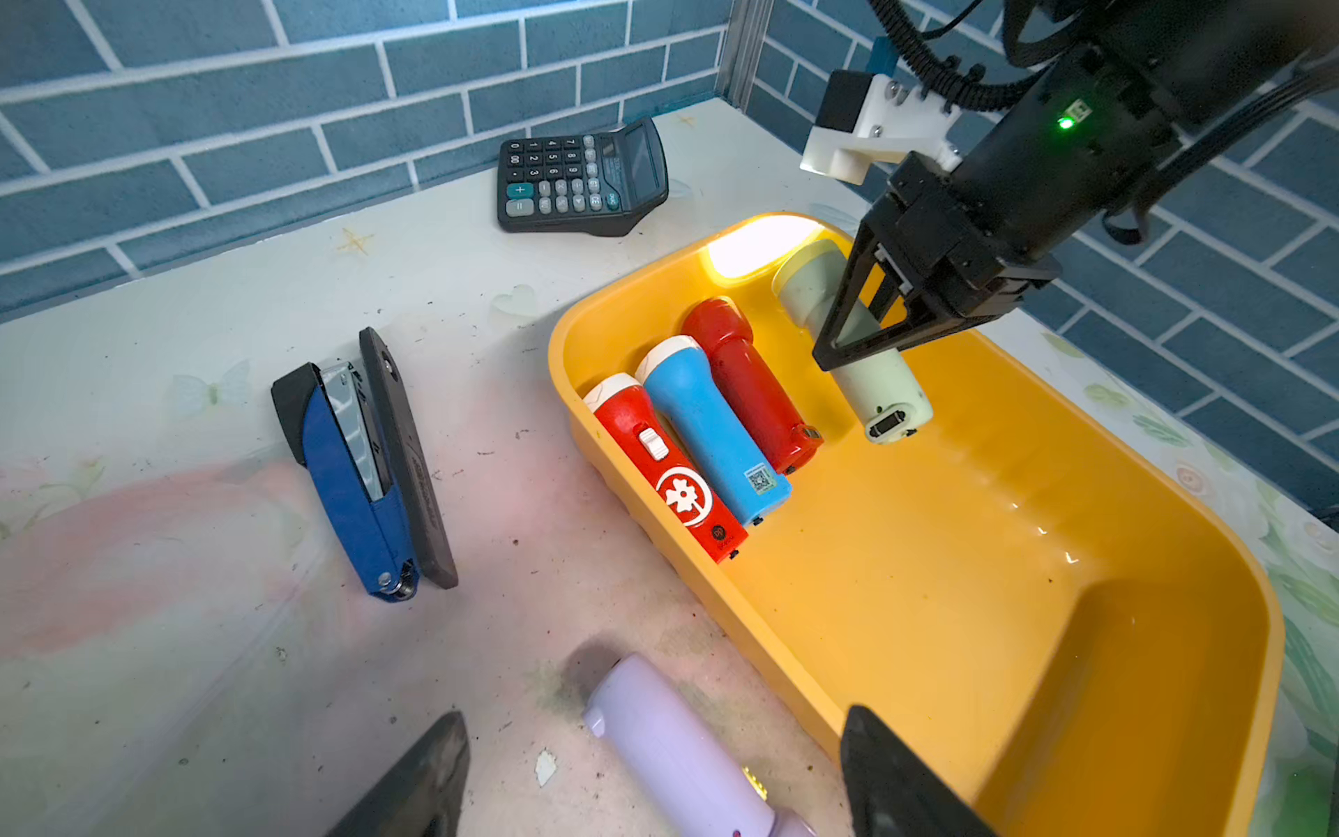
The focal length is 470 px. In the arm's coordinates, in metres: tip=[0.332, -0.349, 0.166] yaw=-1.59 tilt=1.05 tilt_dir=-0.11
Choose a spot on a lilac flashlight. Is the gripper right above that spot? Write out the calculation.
Lilac flashlight: pixel (674, 748)
Spot straight below the gripper: (602, 750)
Error right in the image ≈ 0.027 m
Error up in the image ≈ 0.000 m
Image right, in the arm's axes = (cos(yaw), sin(yaw)) = (cos(-1.59), sin(-1.59)) = (-0.019, -1.000)
Image up, in the arm's axes = (-sin(yaw), cos(yaw)) = (1.000, -0.019)
Move = error right · image right + error up · image up = 0.027 · (-0.019, -1.000) + 0.000 · (1.000, -0.019) = (-0.001, -0.027) m
Target = tip + move = (0.332, -0.349) + (-0.001, -0.027) = (0.331, -0.376) m
Distance to move = √((-0.001)² + (-0.027)²) = 0.027 m
Lined up (within 0.02 m)? 0.027 ≥ 0.02, so no
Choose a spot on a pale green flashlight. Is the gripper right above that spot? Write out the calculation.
Pale green flashlight: pixel (870, 378)
Spot straight below the gripper: (602, 750)
Error right in the image ≈ 0.142 m
Error up in the image ≈ 0.174 m
Image right, in the arm's axes = (cos(yaw), sin(yaw)) = (cos(-1.59), sin(-1.59)) = (-0.019, -1.000)
Image up, in the arm's axes = (-sin(yaw), cos(yaw)) = (1.000, -0.019)
Move = error right · image right + error up · image up = 0.142 · (-0.019, -1.000) + 0.174 · (1.000, -0.019) = (0.171, -0.145) m
Target = tip + move = (0.332, -0.349) + (0.171, -0.145) = (0.503, -0.494) m
Distance to move = √(0.171² + (-0.145)²) = 0.224 m
Lined up (within 0.02 m)? 0.224 ≥ 0.02, so no
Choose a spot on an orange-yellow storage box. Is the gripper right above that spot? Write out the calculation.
Orange-yellow storage box: pixel (943, 580)
Spot straight below the gripper: (602, 750)
Error right in the image ≈ 0.203 m
Error up in the image ≈ 0.084 m
Image right, in the arm's axes = (cos(yaw), sin(yaw)) = (cos(-1.59), sin(-1.59)) = (-0.019, -1.000)
Image up, in the arm's axes = (-sin(yaw), cos(yaw)) = (1.000, -0.019)
Move = error right · image right + error up · image up = 0.203 · (-0.019, -1.000) + 0.084 · (1.000, -0.019) = (0.080, -0.205) m
Target = tip + move = (0.332, -0.349) + (0.080, -0.205) = (0.412, -0.554) m
Distance to move = √(0.080² + (-0.205)²) = 0.220 m
Lined up (within 0.02 m)? 0.220 ≥ 0.02, so no
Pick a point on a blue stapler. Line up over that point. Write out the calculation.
Blue stapler: pixel (364, 458)
Spot straight below the gripper: (602, 750)
Error right in the image ≈ -0.136 m
Error up in the image ≈ 0.121 m
Image right, in the arm's axes = (cos(yaw), sin(yaw)) = (cos(-1.59), sin(-1.59)) = (-0.019, -1.000)
Image up, in the arm's axes = (-sin(yaw), cos(yaw)) = (1.000, -0.019)
Move = error right · image right + error up · image up = -0.136 · (-0.019, -1.000) + 0.121 · (1.000, -0.019) = (0.124, 0.134) m
Target = tip + move = (0.332, -0.349) + (0.124, 0.134) = (0.456, -0.215) m
Distance to move = √(0.124² + 0.134²) = 0.183 m
Lined up to begin with (within 0.02 m)? 0.183 ≥ 0.02, so no
